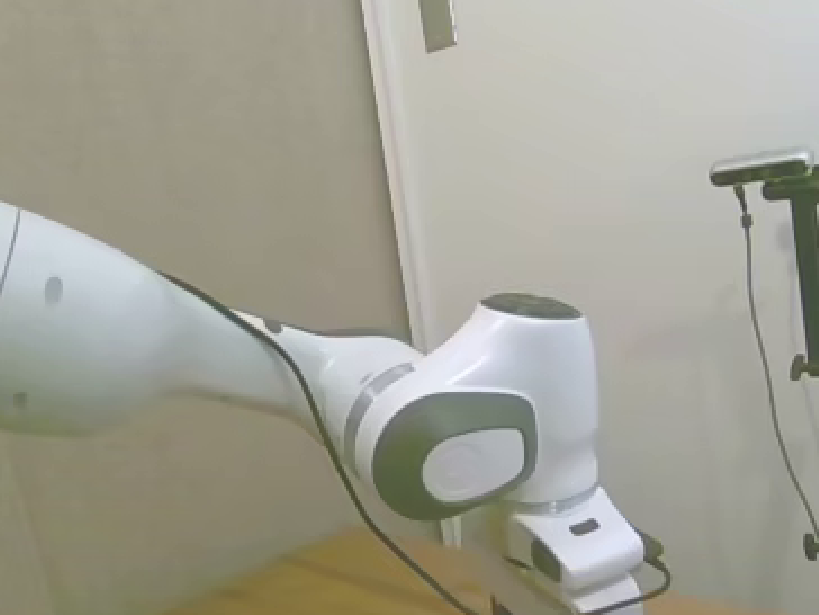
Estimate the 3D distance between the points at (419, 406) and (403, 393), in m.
0.016
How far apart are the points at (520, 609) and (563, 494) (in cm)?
12.5
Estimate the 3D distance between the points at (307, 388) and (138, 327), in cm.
18.2
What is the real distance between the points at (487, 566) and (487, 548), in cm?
1.7
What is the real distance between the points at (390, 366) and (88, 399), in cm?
19.7
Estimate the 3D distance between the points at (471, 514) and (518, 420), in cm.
19.1
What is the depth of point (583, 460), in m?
0.598
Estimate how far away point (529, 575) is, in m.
0.650
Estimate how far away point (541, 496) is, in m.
0.590
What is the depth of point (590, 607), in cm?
57.1
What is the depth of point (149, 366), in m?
0.447
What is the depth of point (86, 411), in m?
0.423
